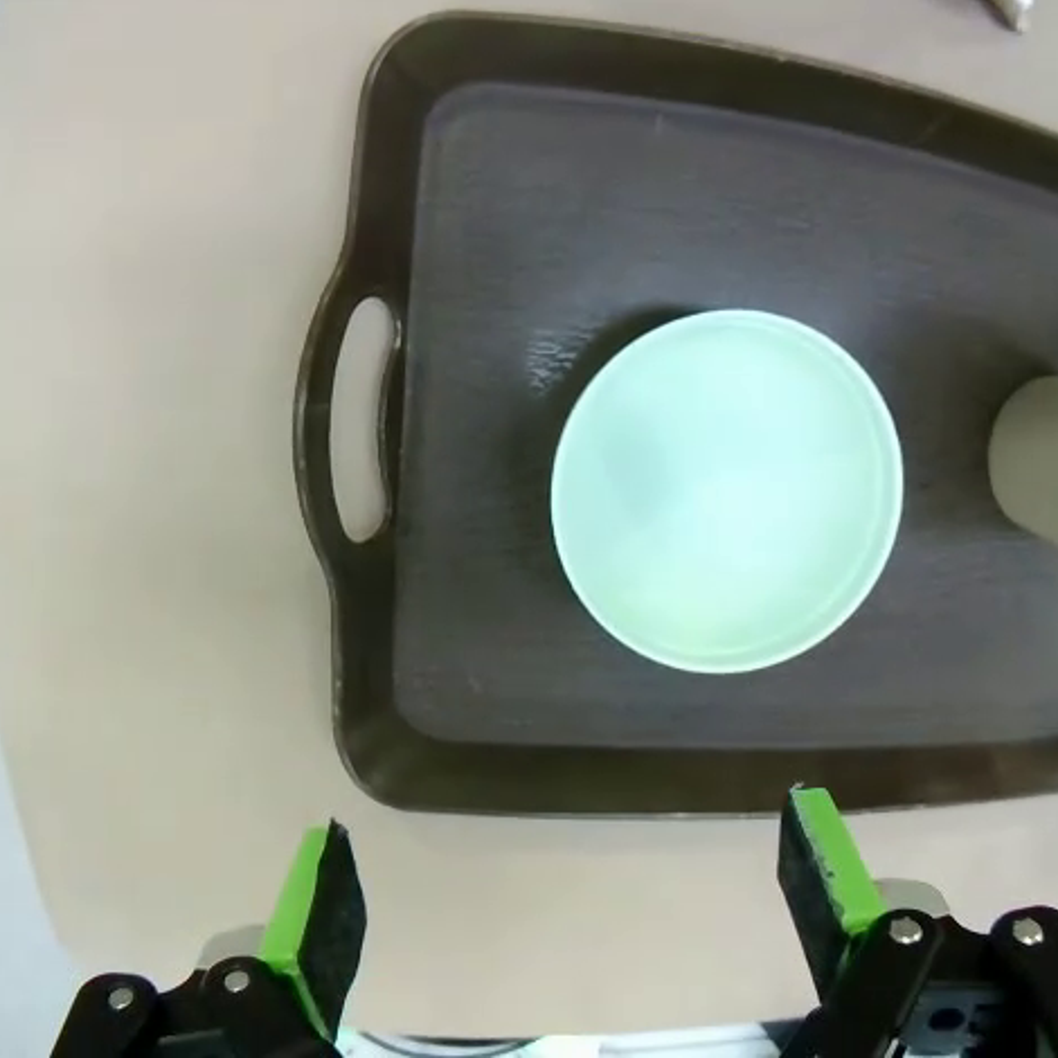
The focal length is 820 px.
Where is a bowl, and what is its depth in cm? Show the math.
Position in the image: (728, 518)
Edge pixels: (727, 311), (727, 674)
Size in pixels = 674 - 311 = 363 px
Real size ≈ 13.2 cm
Distance from the camera = focal length × real size / size in pixels = 820 × 13.2 / 363 = 29.8 cm
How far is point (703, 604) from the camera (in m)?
0.30
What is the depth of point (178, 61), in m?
0.25
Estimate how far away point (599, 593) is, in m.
0.29
